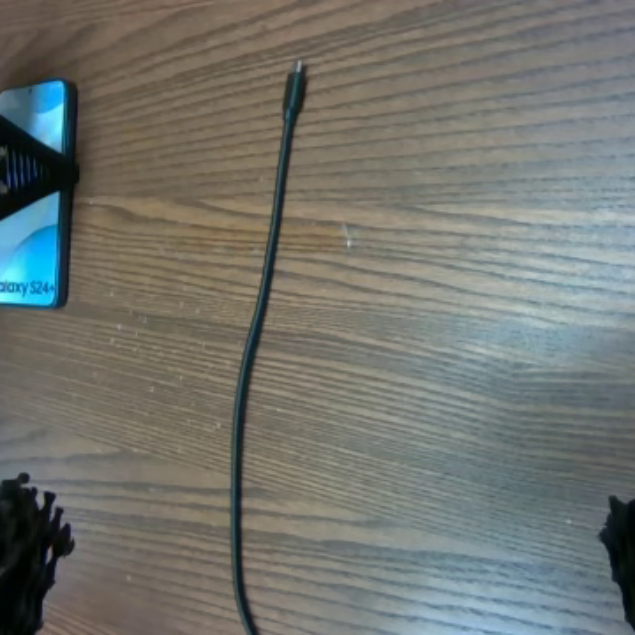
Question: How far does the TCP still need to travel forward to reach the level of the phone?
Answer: 34.2 cm

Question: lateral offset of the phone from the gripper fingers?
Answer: 21.1 cm left

